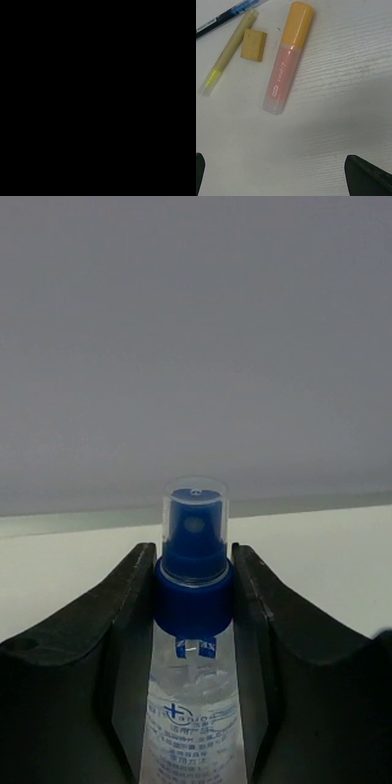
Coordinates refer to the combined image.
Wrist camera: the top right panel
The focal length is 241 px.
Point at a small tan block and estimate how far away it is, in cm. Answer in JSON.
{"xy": [253, 45], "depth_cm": 26.3}
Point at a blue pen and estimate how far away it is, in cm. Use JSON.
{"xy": [221, 18], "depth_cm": 27.3}
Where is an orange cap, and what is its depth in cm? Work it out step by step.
Position in the image: (298, 25)
Edge pixels: (291, 44), (304, 3)
Apparent span = √((304 − 291)² + (44 − 3)²) = 43 px
Real span ≈ 4.1 cm
Depth = focal length × real span ÷ apparent span = 241 × 4.1 ÷ 43 = 23.0 cm
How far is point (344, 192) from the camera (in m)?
0.276
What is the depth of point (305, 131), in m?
0.276
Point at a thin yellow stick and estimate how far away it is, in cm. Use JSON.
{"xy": [226, 55], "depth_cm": 28.0}
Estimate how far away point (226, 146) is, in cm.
31.5
